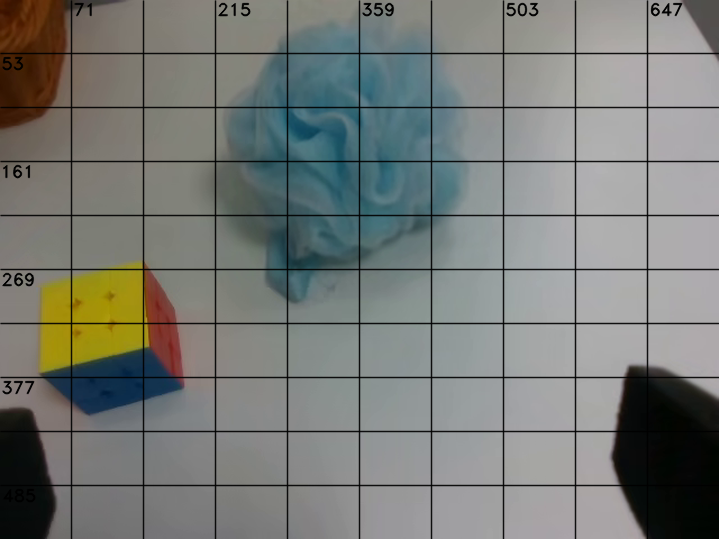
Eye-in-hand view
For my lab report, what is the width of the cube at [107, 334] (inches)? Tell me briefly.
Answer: 2.6 inches, roughly.
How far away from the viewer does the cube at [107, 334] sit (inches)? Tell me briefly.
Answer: 11.2 inches, roughly.
